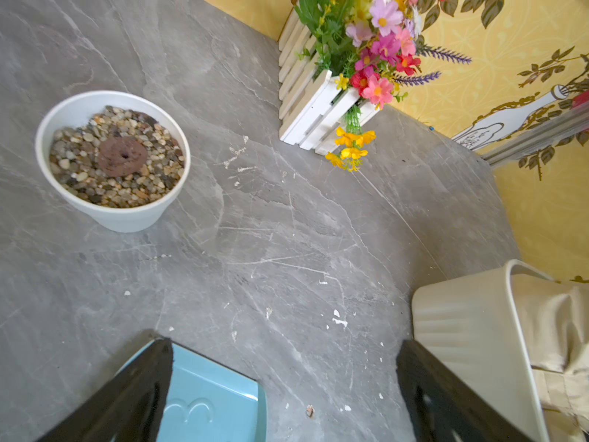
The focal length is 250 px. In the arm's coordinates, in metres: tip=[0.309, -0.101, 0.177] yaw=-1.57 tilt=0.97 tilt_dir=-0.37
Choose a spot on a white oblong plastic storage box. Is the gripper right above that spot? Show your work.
White oblong plastic storage box: at (465, 318)
Spot straight below the gripper: (198, 339)
Offset right in the image ≈ 0.293 m
Offset up in the image ≈ 0.018 m
Image right, in the arm's axes = (cos(yaw), sin(yaw)) = (cos(-1.57), sin(-1.57)) = (0.001, -1.000)
Image up, in the arm's axes = (-sin(yaw), cos(yaw)) = (1.000, 0.001)
Move = offset right × image right + offset up × image up = 0.293 × (0.001, -1.000) + 0.018 × (1.000, 0.001) = (0.018, -0.293) m
Target = tip + move = (0.309, -0.101) + (0.018, -0.293) = (0.327, -0.394) m
Length of the move = √(0.018² + (-0.293)²) = 0.294 m
Lined up (within 0.02 m)? 0.294 ≥ 0.02, so no
